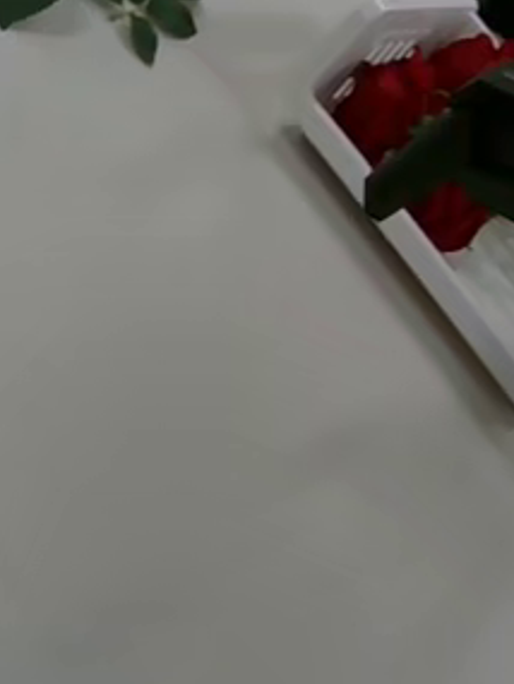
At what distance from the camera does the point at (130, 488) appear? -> Maybe 0.454 m.
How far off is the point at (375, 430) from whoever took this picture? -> I'd say 0.623 m.
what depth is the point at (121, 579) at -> 0.421 m from the camera.
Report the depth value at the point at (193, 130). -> Depth: 0.674 m.
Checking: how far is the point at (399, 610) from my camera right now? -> Looks like 0.539 m.
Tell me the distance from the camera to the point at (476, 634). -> Somewhere near 0.576 m.
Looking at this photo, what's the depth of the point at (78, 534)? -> Roughly 0.419 m.
